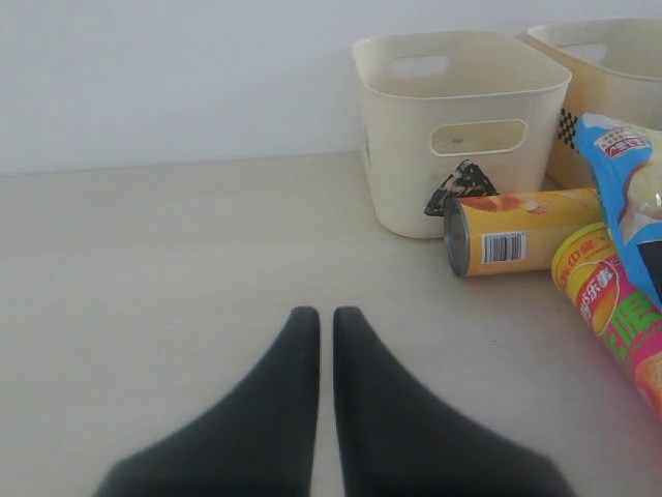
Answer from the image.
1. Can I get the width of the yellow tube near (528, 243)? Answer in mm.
63
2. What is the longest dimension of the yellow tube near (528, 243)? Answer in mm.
114
